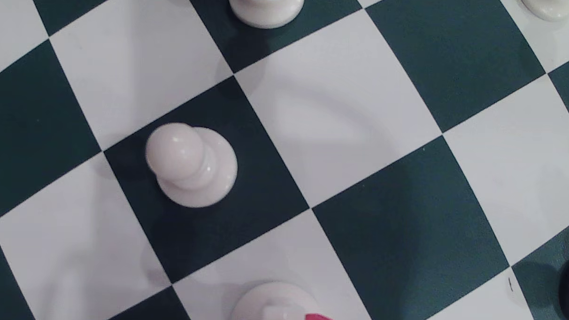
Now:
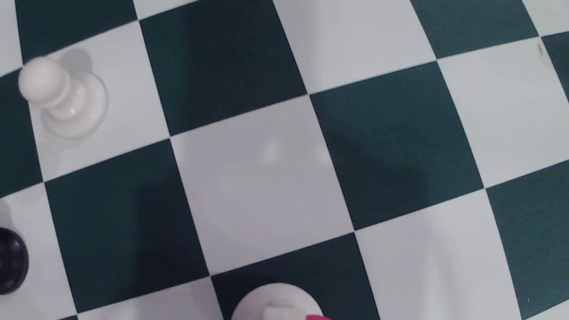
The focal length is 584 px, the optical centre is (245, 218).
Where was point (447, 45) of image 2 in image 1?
out of view
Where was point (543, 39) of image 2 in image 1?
[515, 267]
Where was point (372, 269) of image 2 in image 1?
out of view
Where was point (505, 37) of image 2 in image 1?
[467, 285]
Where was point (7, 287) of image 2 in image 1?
out of view
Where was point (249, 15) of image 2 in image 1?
out of view
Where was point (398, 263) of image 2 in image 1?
out of view
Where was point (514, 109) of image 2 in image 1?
out of view
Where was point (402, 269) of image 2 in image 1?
out of view
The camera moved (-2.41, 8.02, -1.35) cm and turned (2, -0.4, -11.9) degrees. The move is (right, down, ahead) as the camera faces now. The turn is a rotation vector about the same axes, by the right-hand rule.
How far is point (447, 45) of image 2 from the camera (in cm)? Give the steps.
Same point in image 1: out of view, so can't triangulate
Depth ~ 13.9 cm
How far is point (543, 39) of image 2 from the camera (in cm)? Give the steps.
Same point in image 1: (515, 267)
Lens distortion: too large to triangulate
Depth ~ 13.7 cm
